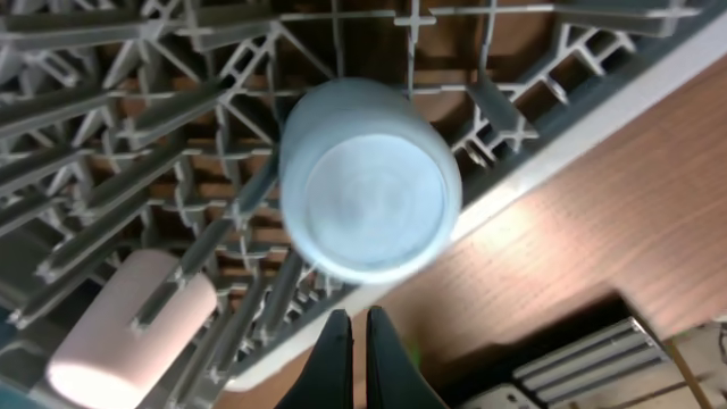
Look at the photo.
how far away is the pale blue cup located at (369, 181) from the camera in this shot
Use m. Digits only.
0.123

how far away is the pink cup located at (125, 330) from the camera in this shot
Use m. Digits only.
0.222

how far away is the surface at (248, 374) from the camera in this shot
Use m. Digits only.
0.324

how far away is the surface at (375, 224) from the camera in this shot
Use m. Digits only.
0.128

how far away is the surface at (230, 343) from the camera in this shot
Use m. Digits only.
0.235

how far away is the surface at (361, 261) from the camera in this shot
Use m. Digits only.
0.132

